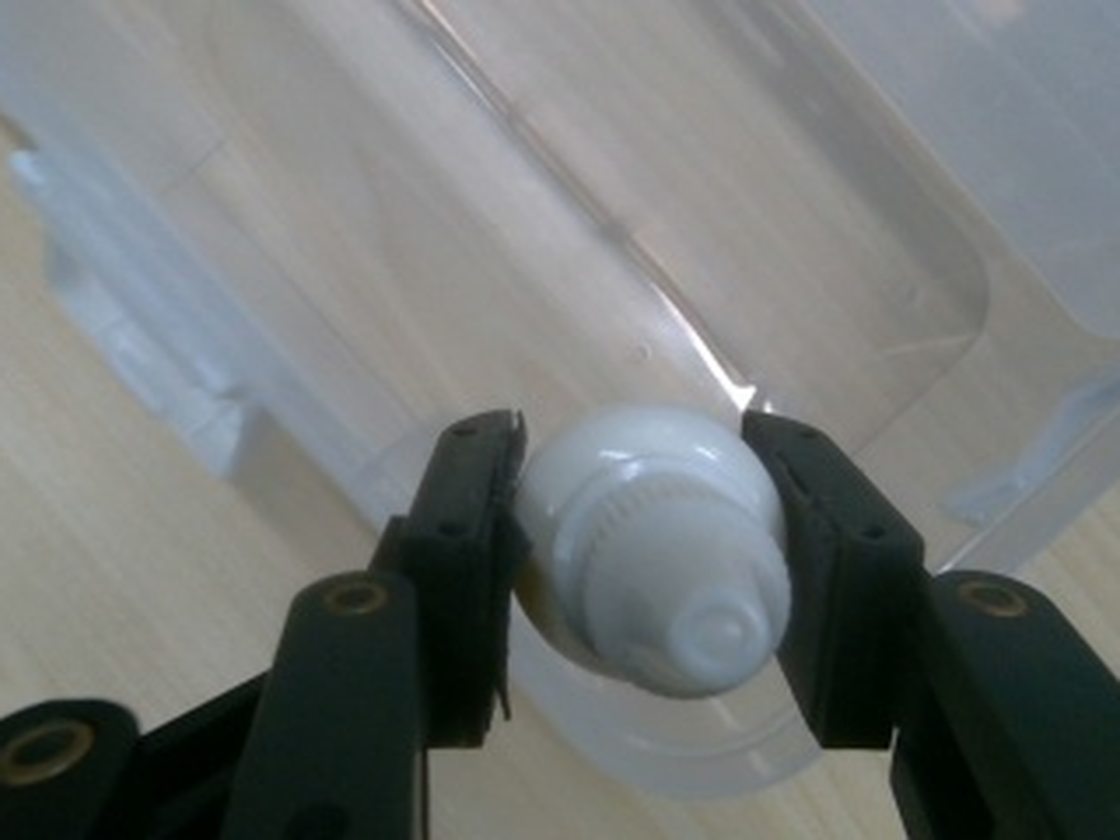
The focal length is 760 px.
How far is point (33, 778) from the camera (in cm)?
5.2
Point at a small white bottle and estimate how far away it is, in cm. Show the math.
Position in the image: (645, 498)
Edge pixels: (537, 561), (778, 543)
Size in the image = √((778 - 537)² + (561 - 543)²) = 242 px
Physical size ≈ 2.5 cm
Distance = focal length × physical size / size in the image = 760 × 2.5 / 242 = 7.9 cm
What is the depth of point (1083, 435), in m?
0.248
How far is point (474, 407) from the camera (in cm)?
24.3
